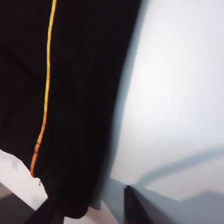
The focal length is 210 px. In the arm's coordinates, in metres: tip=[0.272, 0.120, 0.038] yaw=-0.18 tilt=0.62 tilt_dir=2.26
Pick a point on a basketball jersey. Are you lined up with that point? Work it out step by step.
Basketball jersey: pixel (6, 70)
Going straight down, the gripper lands at: (114, 179)
Error right in the image ≈ -0.075 m
Error up in the image ≈ 0.055 m
Image right, in the arm's axes = (cos(yaw), sin(yaw)) = (cos(-0.18), sin(-0.18)) = (0.984, -0.179)
Image up, in the arm's axes = (-sin(yaw), cos(yaw)) = (0.179, 0.984)
Move = error right · image right + error up · image up = -0.075 · (0.984, -0.179) + 0.055 · (0.179, 0.984) = (-0.064, 0.068) m
Target = tip + move = (0.272, 0.120) + (-0.064, 0.068) = (0.208, 0.188) m
Length of the move = √((-0.064)² + 0.068²) = 0.093 m
Lined up (within 0.02 m)? 0.093 ≥ 0.02, so no
